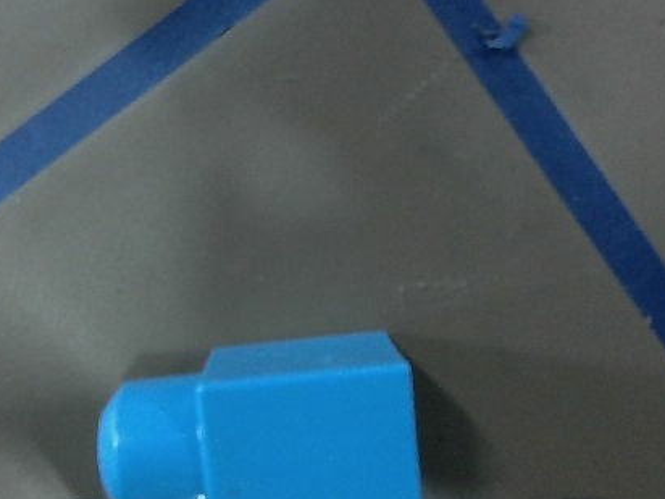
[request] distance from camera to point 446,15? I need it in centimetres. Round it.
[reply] roughly 15 cm
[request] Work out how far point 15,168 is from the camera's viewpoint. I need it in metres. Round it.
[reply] roughly 0.15 m
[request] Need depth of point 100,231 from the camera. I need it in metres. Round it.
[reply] roughly 0.15 m
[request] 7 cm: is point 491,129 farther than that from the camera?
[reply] yes
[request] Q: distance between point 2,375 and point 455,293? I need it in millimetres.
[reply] roughly 98 mm
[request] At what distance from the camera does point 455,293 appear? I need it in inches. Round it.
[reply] roughly 6 in
